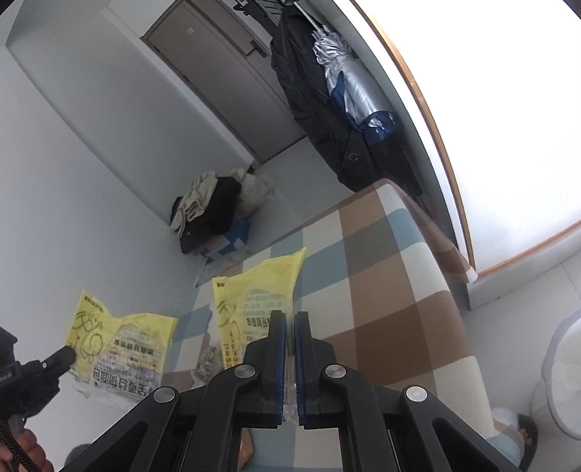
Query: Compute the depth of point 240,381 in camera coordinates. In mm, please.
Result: 72 millimetres
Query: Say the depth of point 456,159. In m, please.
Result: 0.301 metres
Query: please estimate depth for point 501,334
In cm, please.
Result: 41.8 centimetres
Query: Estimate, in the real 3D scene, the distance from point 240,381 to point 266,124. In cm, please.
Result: 267.4 centimetres
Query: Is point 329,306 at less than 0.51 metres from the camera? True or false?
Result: true
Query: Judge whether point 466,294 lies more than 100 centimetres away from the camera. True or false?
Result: false
